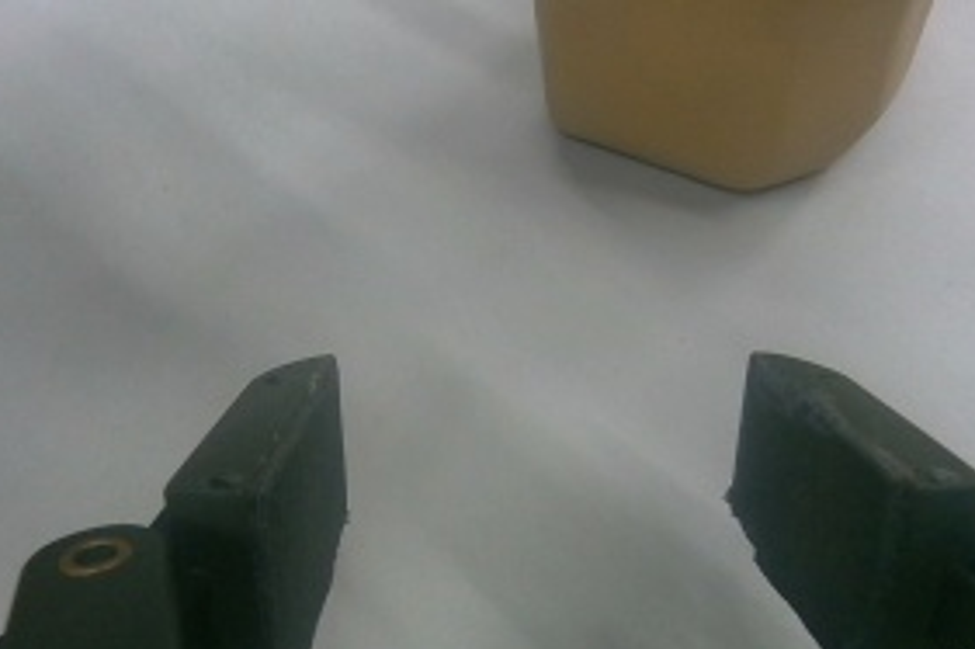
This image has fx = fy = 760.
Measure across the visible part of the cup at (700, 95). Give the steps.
True size ≈ 6.3 cm
Edges: (546, 95), (893, 95)
Size in the image = 893 − 546 = 347 px
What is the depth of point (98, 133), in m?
0.173
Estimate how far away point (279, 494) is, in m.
0.075
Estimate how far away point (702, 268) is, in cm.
14.3
